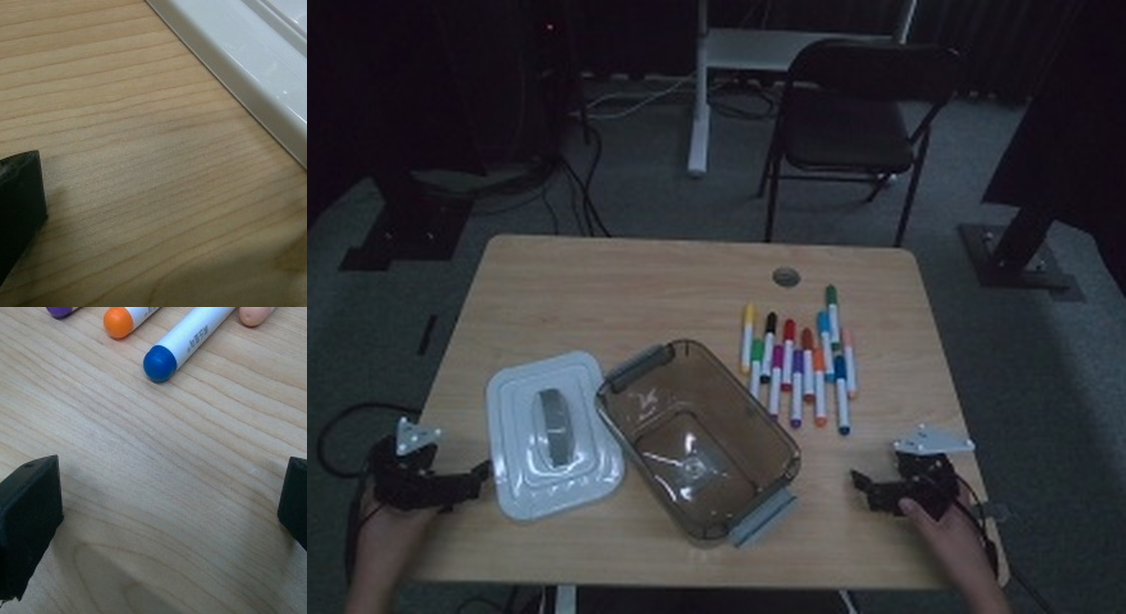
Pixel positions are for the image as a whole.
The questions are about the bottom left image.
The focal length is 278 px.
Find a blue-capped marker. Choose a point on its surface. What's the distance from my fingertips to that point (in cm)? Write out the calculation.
Where the fingertips would meet: at (164, 481), depth ~ 11.2 cm
Blue-capped marker: at (182, 343), depth ~ 12.5 cm
Forward = object depth - fingertip depth = 12.5 - 11.2 = 1.3 cm
Right of the fingertips ~ 0.9 cm
Down from the fingertips ~ -6.1 cm
Total distance = sqrt(forward**2 + right**2 + down**2) = sqrt(1.3**2 + 0.9**2 + (-6.1)**2) = 6.3 cm
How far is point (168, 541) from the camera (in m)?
0.098
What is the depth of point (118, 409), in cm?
12.5
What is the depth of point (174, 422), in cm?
12.1
